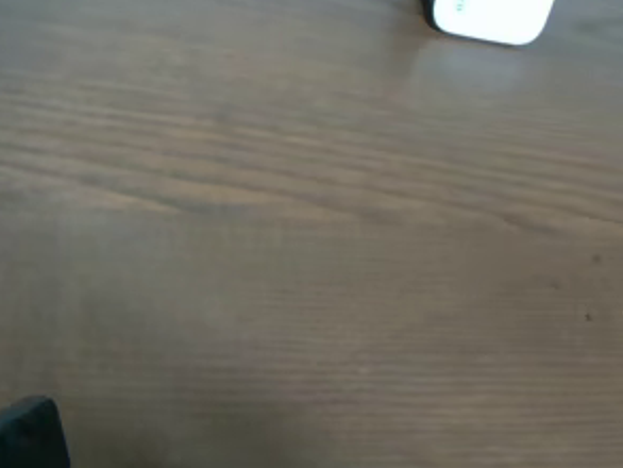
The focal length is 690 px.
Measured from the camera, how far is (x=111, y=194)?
0.313 metres

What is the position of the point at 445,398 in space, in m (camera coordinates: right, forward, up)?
(0.054, 0.274, -0.065)

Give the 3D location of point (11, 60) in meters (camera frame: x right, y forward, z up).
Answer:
(-0.150, 0.362, 0.088)

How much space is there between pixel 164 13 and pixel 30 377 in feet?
0.827

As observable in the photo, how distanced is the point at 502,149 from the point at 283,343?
0.648 ft

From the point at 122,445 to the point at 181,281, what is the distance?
0.072 meters

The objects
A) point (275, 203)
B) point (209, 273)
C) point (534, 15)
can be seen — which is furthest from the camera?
point (534, 15)

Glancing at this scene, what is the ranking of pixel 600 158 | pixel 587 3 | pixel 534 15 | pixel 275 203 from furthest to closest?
pixel 587 3 → pixel 534 15 → pixel 600 158 → pixel 275 203

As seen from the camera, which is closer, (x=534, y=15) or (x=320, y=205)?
(x=320, y=205)

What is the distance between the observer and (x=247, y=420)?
253mm

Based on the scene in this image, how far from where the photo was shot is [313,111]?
38.7 cm

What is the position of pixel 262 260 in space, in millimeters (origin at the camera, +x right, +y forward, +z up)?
(-20, 305, -11)

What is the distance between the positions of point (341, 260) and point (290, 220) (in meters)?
0.031

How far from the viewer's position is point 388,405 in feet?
0.876

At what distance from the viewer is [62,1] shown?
409 mm

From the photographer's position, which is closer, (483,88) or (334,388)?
(334,388)

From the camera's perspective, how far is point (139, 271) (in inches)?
11.33

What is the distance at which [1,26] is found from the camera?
38.0cm

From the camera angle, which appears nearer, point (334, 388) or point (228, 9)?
point (334, 388)

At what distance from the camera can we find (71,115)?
1.123 feet

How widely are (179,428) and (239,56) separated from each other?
0.777 feet

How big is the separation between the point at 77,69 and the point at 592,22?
0.415m

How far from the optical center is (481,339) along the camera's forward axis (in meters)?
0.298
